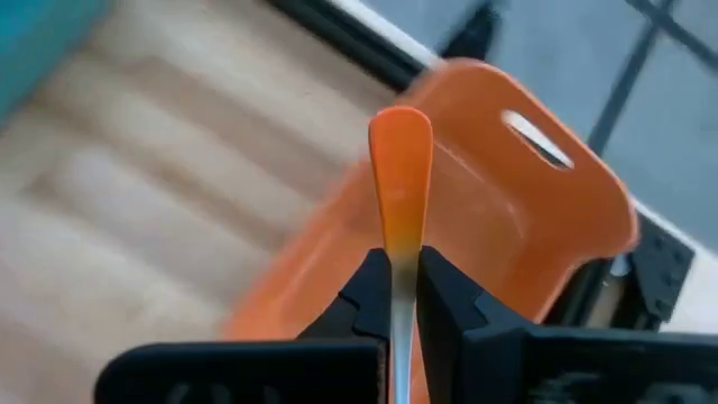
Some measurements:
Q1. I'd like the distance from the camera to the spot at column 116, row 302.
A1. about 22 centimeters

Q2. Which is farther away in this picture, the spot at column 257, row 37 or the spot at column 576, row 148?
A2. the spot at column 257, row 37

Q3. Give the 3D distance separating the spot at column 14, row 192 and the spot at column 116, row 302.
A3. about 9 centimeters

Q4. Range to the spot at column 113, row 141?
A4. about 22 centimeters

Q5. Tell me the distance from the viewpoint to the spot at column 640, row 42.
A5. about 93 centimeters

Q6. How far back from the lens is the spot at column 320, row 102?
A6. about 25 centimeters

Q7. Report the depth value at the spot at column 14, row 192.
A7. about 21 centimeters

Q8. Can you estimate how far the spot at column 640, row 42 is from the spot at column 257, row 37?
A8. about 108 centimeters

